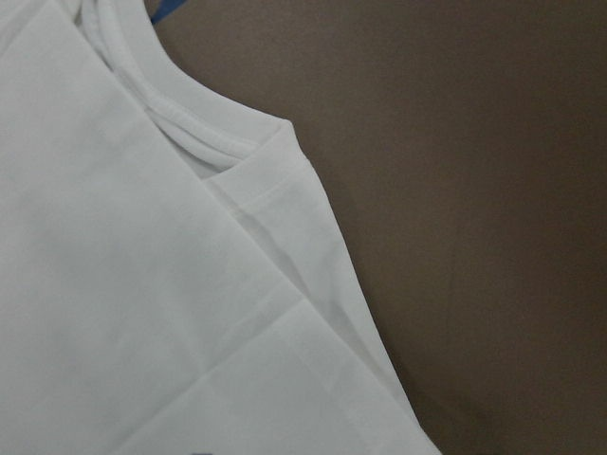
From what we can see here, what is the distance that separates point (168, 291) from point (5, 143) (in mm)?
131

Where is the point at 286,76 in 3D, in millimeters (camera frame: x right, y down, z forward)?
(-10, -82, 240)

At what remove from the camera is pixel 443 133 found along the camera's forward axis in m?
0.225

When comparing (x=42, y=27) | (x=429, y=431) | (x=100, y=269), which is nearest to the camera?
(x=429, y=431)

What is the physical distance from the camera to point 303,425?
0.206m

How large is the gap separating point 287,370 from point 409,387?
5.8 cm

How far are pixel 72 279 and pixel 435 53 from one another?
226 millimetres

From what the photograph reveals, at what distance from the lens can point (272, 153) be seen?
0.228 m

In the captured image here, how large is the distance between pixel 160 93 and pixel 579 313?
239mm

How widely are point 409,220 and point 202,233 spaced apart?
106 mm

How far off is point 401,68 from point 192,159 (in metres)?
0.122

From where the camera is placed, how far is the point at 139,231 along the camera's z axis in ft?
0.756

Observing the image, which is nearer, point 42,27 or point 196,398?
point 196,398

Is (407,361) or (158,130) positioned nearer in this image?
(407,361)

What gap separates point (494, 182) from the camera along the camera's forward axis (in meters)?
0.218

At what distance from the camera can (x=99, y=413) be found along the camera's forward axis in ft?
0.714

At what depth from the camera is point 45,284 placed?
0.760ft

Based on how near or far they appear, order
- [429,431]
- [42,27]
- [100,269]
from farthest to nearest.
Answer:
1. [42,27]
2. [100,269]
3. [429,431]

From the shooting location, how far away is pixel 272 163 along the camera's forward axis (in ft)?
0.745

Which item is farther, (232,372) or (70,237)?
(70,237)

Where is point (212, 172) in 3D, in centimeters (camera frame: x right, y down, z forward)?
(-4.8, -2.9, 23.2)

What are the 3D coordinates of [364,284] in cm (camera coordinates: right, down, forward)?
(3.0, 2.9, 21.6)

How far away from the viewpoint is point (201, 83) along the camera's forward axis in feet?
0.803
